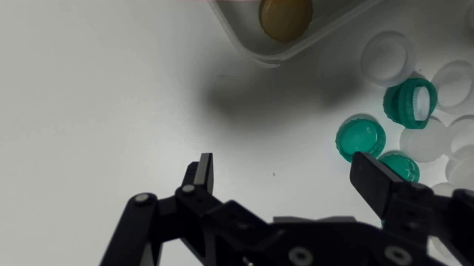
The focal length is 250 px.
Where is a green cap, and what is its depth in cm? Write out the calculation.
Location: (361, 137)
Endpoints: (336, 143), (385, 134)
Size in the image = √((385 − 336)² + (143 − 134)²) = 50 px
True size ≈ 4.3 cm
Depth = focal length × true size ÷ size in the image = 250 × 4.3 ÷ 50 = 21.5 cm
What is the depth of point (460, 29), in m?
0.207
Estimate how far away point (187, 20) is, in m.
0.197
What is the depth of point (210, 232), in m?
0.091
